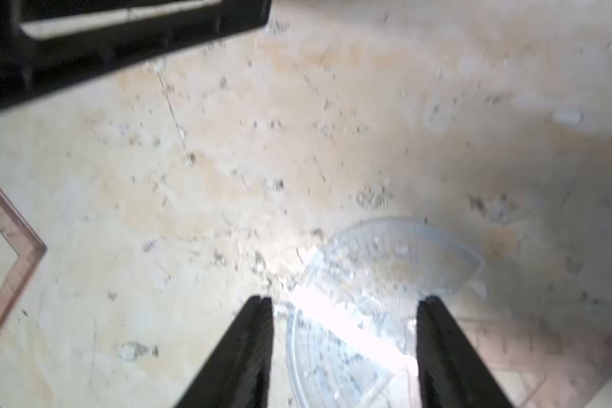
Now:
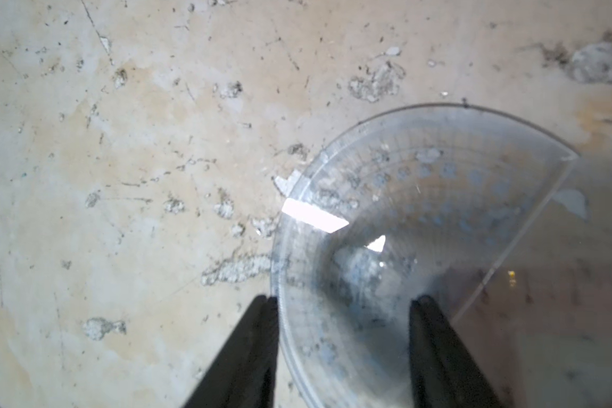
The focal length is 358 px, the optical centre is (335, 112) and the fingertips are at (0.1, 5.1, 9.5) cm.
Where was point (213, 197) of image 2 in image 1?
[250, 257]
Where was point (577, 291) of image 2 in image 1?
[479, 341]
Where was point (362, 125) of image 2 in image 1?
[362, 224]
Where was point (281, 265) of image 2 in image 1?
[295, 312]
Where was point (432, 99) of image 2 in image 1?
[407, 215]
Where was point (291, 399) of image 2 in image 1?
out of view
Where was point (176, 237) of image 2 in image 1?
[215, 283]
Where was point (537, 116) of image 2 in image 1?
[465, 236]
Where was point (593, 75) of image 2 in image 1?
[495, 217]
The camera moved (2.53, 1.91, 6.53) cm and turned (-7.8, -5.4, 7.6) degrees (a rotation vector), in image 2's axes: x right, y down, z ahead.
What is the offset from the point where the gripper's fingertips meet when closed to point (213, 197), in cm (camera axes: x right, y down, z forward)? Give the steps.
In image 1: (250, 257)
Lens distortion: small
Corrected for the turn = (250, 257) rotated by (7.8, 5.4, -7.6) degrees = (303, 208)
Parallax in x = 303 - 213 = 90 px
Pixels from centre = 303 - 335 = -32 px
Depth = (focal length * move right - pixels from centre * move ahead) / parallax = (358 * 2.53 - (-32) * 6.53) / 90 = (905.74 - (-208.96)) / 90 = 1114.7 / 90 = 12.4 cm
Right of the camera ≈ -4.2 cm
Down from the camera ≈ 2.7 cm
From the fingertips = (right, down, depth) - fingertips = (-4.2, 2.7, 12.4) - (0.1, 5.1, 9.5) = (-4.3, -2.4, 2.9) cm
Between the fingers? no
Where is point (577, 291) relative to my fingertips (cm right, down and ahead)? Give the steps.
In image 1: (479, 341)
Lens distortion: small
Corrected for the turn = (479, 341) rotated by (7.8, 5.4, -7.6) degrees = (534, 264)
Parallax in x = 534 - 577 = -43 px
Pixels from centre = 534 - 335 = 199 px
Depth = (focal length * move right - pixels from centre * move ahead) / parallax = (358 * 2.53 - 199 * 6.53) / (-43) = (905.74 - 1299.47) / (-43) = -393.73 / (-43) = 9.2 cm
Right of the camera ≈ 6.2 cm
Down from the camera ≈ 4.3 cm
From the fingertips = (right, down, depth) - fingertips = (6.2, 4.3, 9.2) - (0.1, 5.1, 9.5) = (6.1, -0.8, -0.3) cm
Between the fingers? no
